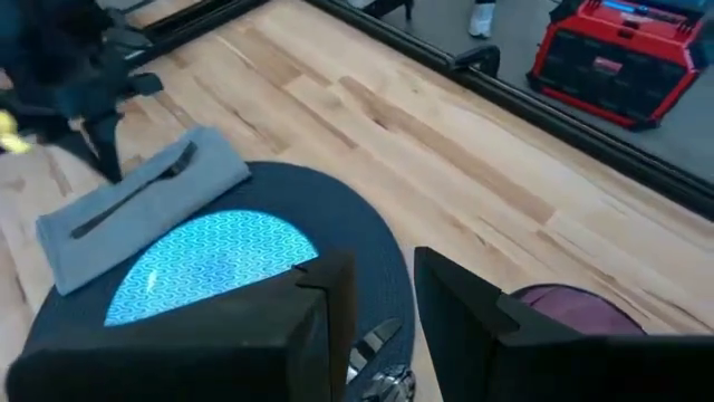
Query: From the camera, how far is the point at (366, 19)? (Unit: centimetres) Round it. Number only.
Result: 62
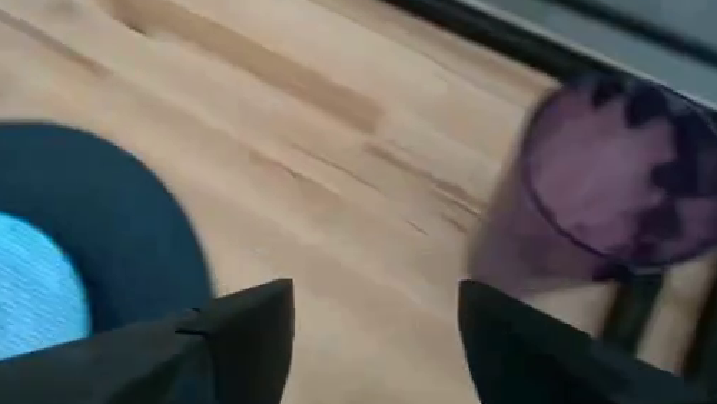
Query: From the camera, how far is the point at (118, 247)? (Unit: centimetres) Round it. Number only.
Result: 34
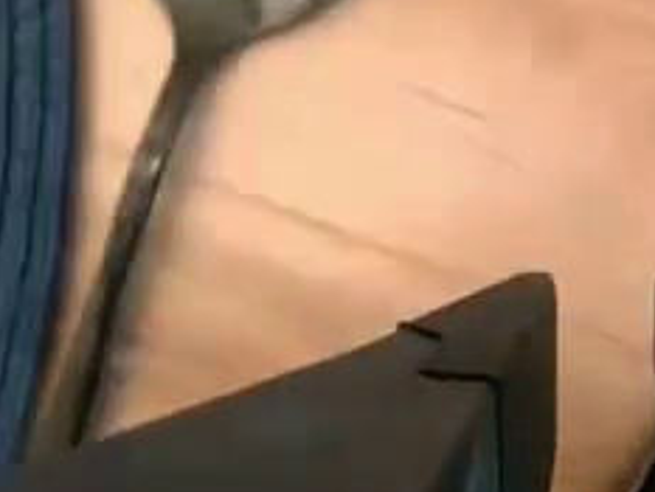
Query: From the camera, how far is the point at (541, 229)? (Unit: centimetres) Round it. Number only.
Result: 14
